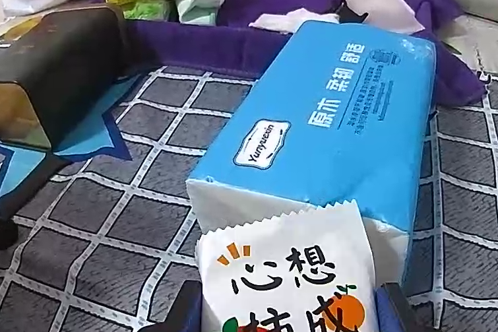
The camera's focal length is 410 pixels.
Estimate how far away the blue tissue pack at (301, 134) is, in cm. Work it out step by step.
Actual size ≈ 8.3 cm
Opposite edges: (232, 116), (420, 166)
Size in pixels = sqrt((420 - 232)^2 + (166 - 116)^2) = 195 px
Distance from the camera = focal length * actual size / size in pixels = 410 * 8.3 / 195 = 17.5 cm
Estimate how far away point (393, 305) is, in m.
0.101
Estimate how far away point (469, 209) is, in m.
0.205
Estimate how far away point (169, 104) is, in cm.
28.2
